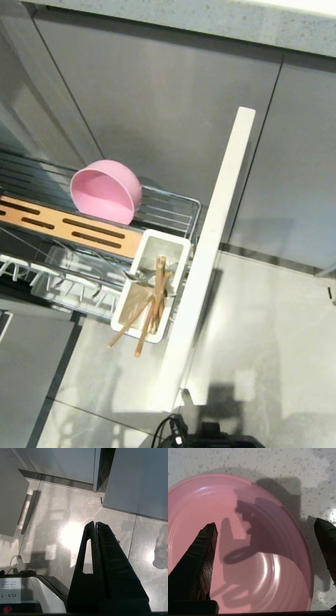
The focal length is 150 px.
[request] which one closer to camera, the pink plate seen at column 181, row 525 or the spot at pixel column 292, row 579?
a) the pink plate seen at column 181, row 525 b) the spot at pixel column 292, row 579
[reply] b
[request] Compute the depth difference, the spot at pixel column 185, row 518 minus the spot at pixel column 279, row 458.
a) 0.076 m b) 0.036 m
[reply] b
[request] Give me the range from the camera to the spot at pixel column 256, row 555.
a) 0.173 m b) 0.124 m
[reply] a
